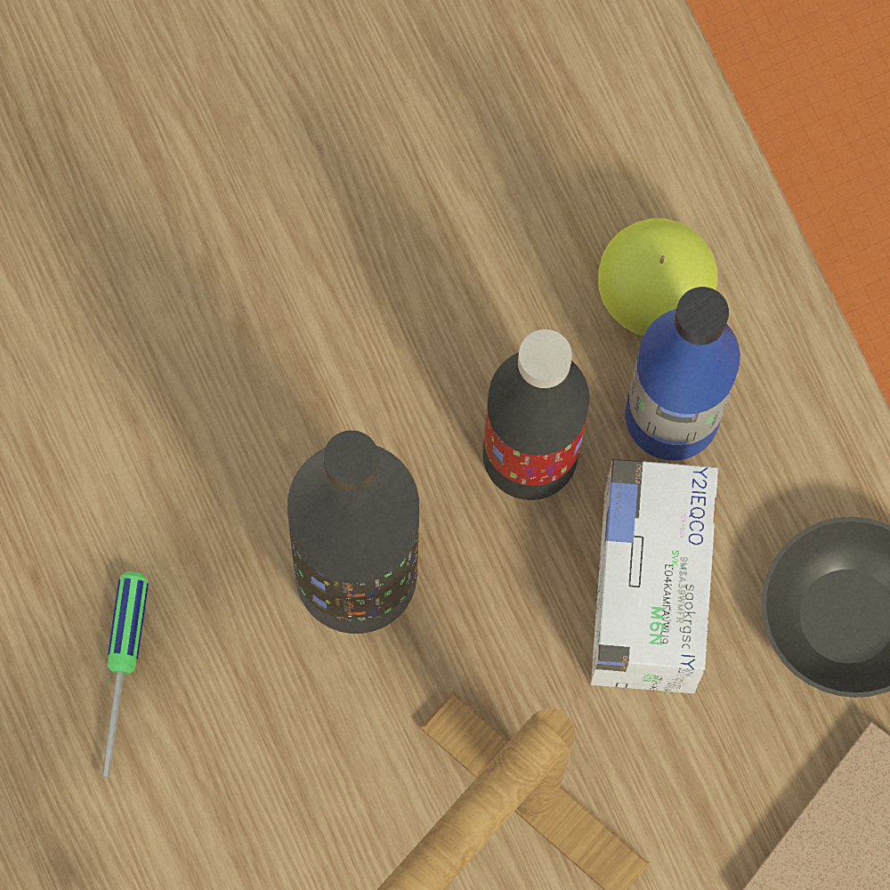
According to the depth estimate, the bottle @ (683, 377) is 7 ft from the camera.
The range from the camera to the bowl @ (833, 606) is 7 ft.
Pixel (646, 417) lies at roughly 7 ft from the camera.
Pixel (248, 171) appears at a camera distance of 8 ft.
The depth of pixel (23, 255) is 8 ft.
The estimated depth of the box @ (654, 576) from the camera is 7 ft.
